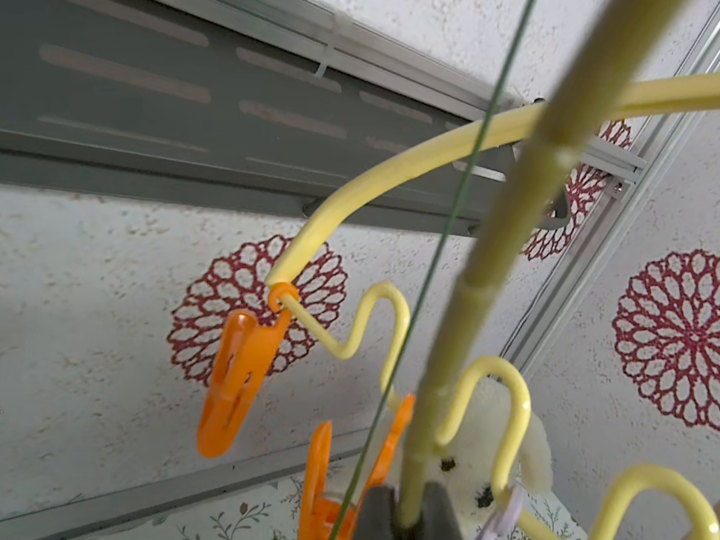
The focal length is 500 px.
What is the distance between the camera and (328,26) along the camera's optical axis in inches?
12.06

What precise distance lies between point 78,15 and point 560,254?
24.95 inches

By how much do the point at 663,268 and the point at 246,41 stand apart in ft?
1.971

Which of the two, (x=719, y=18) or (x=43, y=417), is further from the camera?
(x=719, y=18)

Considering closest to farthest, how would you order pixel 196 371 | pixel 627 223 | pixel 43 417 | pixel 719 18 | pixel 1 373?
pixel 1 373, pixel 43 417, pixel 196 371, pixel 719 18, pixel 627 223

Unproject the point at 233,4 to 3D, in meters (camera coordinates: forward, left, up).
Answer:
(0.271, 0.068, 0.136)

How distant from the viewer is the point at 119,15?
23.8 cm

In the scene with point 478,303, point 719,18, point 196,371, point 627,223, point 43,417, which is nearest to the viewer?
point 478,303

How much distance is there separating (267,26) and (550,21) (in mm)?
287

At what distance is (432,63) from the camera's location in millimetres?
367

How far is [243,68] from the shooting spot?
0.279m

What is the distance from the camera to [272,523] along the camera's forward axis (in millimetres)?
509

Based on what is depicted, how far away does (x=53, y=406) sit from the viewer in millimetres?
413

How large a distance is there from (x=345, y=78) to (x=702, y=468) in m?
0.625

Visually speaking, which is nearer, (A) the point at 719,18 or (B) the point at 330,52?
(B) the point at 330,52

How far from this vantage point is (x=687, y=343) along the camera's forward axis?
613mm

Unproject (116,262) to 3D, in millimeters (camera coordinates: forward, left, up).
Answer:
(364, 164, 7)

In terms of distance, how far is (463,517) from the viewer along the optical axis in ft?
1.271

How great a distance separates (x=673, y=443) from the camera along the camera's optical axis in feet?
2.055

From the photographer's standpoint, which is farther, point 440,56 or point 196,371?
point 196,371

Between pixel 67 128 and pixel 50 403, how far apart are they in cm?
27.3

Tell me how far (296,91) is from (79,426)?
0.313 m

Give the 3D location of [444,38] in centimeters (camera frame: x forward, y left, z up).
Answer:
(39.0, -6.9, 17.8)
